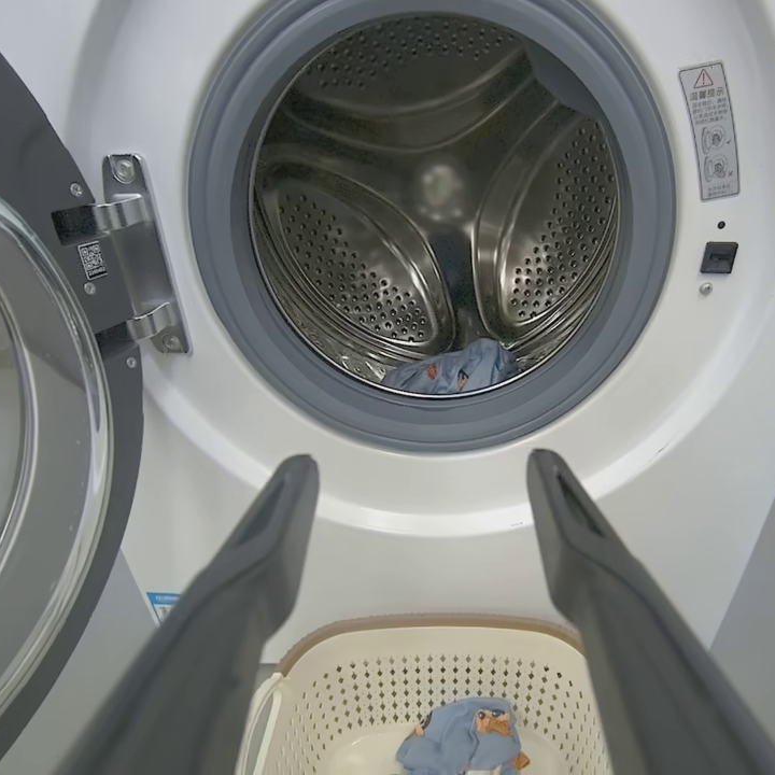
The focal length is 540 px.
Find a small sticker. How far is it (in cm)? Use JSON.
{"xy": [703, 79], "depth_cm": 30.5}
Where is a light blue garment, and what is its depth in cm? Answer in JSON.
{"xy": [445, 746], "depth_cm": 46.7}
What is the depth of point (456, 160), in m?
0.611
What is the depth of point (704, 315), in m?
0.375
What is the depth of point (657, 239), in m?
0.351
